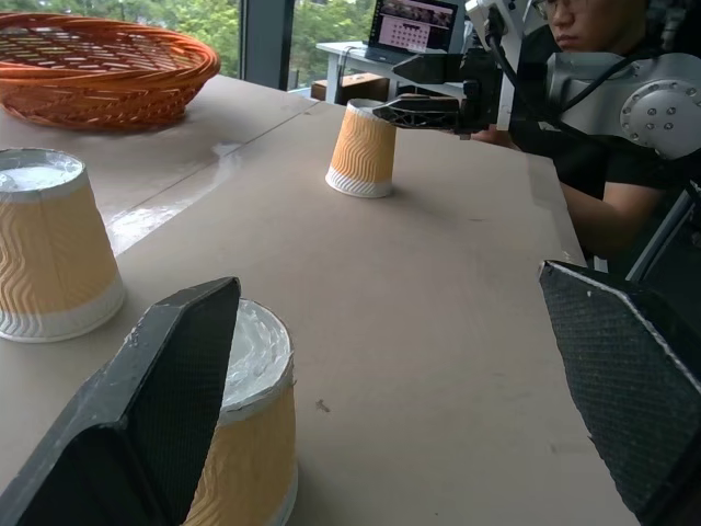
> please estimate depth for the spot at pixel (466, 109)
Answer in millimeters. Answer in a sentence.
Measured from the camera, the spot at pixel (466, 109) is 336 mm away.
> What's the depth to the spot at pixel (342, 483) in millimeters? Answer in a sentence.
The distance from the camera to the spot at pixel (342, 483) is 190 mm.
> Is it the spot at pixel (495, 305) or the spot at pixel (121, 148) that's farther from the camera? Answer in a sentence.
Between the spot at pixel (495, 305) and the spot at pixel (121, 148), the more distant from the lens is the spot at pixel (121, 148).
